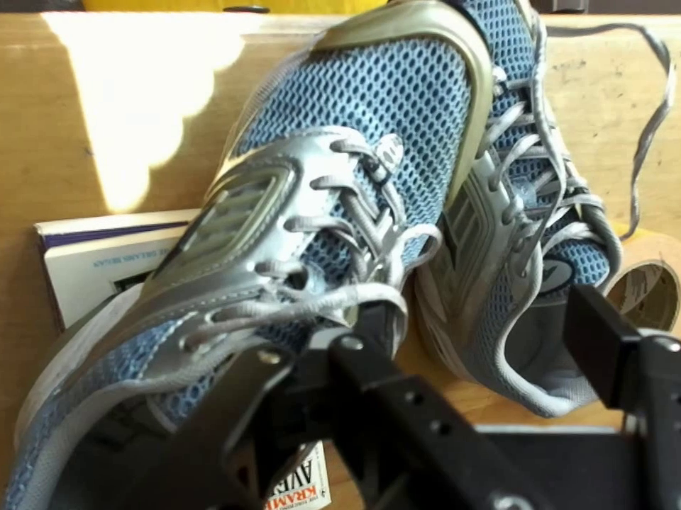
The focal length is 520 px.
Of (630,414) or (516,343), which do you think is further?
(516,343)

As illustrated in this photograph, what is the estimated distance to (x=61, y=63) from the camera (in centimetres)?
25.2

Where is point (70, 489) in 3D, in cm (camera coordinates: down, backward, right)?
(6.4, -14.8, -7.3)

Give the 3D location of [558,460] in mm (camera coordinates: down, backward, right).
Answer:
(35, -85, 37)

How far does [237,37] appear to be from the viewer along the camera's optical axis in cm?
27.3

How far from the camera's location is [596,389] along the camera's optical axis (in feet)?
0.45

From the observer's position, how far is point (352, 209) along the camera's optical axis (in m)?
0.18

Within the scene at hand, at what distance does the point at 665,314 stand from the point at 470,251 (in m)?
0.22

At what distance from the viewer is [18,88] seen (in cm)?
24.9

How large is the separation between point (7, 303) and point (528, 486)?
27.6cm

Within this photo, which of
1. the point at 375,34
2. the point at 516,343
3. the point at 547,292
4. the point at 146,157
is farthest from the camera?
the point at 516,343

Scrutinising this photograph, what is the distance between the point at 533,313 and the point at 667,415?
9.53 inches

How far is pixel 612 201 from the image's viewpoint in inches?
14.87

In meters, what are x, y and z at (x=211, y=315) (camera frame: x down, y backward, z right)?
(0.018, -0.154, -0.037)

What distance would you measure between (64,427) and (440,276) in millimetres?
185

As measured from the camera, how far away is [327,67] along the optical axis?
19.5 cm

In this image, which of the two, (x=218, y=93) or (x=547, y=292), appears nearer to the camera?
(x=547, y=292)

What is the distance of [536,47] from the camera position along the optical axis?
238 mm

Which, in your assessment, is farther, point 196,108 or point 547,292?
point 196,108

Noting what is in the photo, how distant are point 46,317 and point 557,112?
330 millimetres

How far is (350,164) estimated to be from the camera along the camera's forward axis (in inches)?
7.26

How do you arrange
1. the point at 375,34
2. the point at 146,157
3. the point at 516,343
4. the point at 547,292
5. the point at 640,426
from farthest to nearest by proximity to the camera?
the point at 516,343
the point at 146,157
the point at 547,292
the point at 375,34
the point at 640,426
